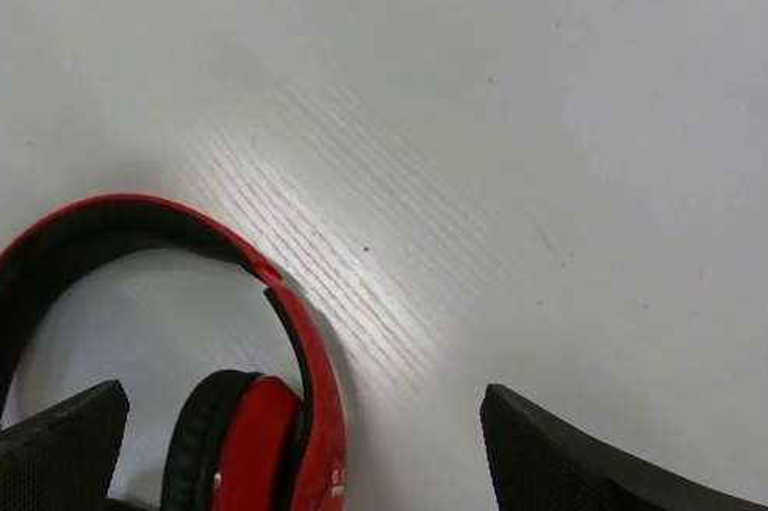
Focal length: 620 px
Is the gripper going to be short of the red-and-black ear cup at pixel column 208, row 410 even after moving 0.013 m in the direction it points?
yep

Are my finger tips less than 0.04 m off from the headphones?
nope

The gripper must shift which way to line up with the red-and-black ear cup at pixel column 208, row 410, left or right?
left

